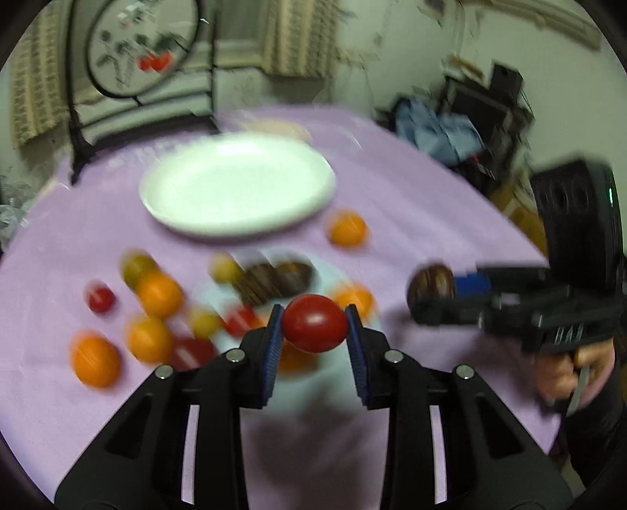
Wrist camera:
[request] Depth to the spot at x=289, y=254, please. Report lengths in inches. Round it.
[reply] Around 9 inches.
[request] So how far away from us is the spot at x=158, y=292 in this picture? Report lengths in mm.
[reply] 155 millimetres.
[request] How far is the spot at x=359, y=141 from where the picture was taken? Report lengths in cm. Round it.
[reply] 48 centimetres from the camera.
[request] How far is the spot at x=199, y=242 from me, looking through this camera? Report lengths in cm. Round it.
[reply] Looks like 23 centimetres.
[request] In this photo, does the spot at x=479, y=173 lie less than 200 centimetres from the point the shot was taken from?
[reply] yes
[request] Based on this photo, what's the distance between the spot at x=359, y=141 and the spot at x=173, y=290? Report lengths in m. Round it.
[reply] That's roughly 0.46 metres.
